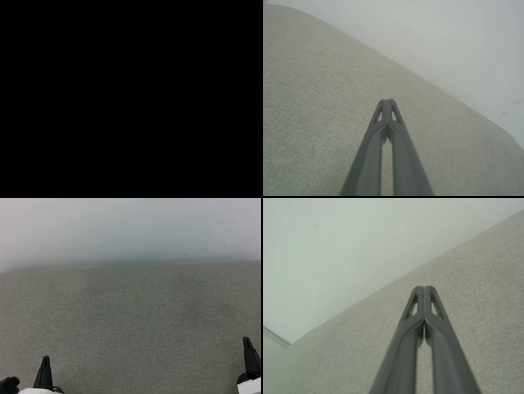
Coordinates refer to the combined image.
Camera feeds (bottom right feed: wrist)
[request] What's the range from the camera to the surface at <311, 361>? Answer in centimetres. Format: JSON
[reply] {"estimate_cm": 47.8}
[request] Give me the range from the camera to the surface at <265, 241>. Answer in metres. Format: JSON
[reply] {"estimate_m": 0.762}
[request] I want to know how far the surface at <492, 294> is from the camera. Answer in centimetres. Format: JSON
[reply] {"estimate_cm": 24.5}
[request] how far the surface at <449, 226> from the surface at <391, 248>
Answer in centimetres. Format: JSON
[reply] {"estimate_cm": 21.9}
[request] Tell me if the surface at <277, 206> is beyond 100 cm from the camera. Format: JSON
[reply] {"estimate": false}
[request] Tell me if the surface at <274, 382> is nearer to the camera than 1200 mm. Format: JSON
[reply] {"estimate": true}
